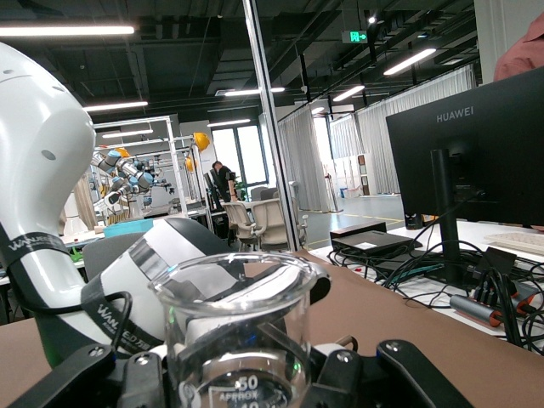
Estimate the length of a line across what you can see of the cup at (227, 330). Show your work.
True size ≈ 4.5 cm
Endpoints: (166, 330), (307, 330)
Size in pixels = 307 − 166 = 141 px
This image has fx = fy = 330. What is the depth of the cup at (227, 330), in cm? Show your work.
Distance = focal length × true size ÷ size in pixels = 330 × 4.5 ÷ 141 = 10.5 cm
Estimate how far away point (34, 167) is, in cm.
35.9
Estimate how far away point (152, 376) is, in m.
0.103
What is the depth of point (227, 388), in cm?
9.5
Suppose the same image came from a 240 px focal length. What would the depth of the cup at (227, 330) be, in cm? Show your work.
Distance = focal length × true size ÷ size in pixels = 240 × 4.5 ÷ 141 = 7.7 cm
